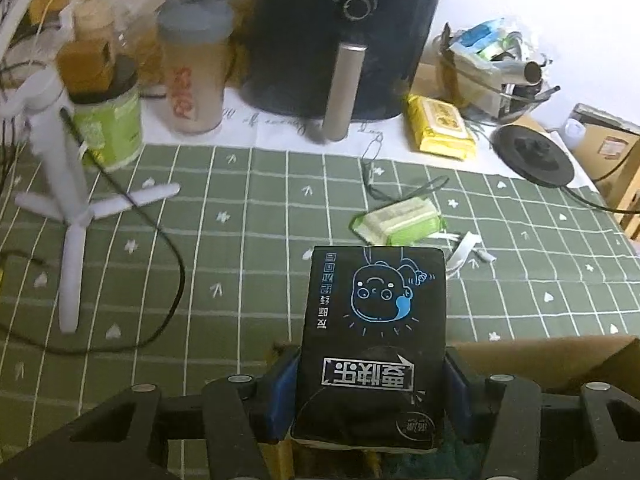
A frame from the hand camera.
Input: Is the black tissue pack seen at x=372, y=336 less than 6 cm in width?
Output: yes
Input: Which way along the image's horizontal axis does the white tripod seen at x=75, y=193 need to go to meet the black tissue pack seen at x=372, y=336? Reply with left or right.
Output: right
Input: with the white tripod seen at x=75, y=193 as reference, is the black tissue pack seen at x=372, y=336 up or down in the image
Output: down
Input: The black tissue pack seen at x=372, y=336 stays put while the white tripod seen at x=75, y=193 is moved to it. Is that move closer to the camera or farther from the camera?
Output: closer
